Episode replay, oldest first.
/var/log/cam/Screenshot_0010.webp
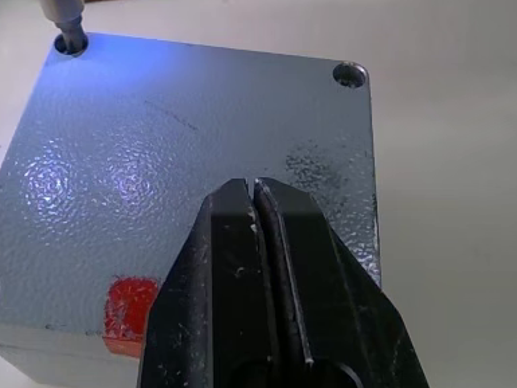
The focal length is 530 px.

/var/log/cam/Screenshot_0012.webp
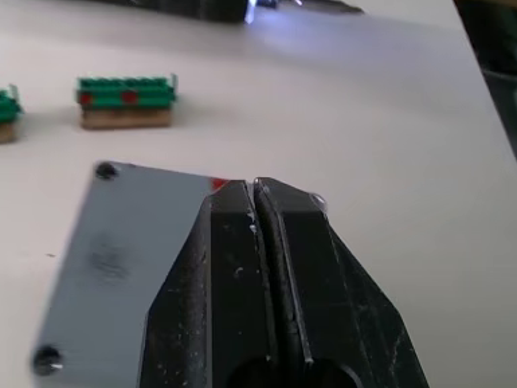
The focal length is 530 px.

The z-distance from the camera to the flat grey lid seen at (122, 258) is fifteen centimetres.
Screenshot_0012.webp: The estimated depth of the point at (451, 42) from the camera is thirty-five centimetres.
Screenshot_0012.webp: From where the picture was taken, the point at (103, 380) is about thirteen centimetres away.
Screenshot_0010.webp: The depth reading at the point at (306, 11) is twenty-two centimetres.
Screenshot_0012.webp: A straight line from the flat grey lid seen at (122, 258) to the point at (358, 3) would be twenty-eight centimetres long.
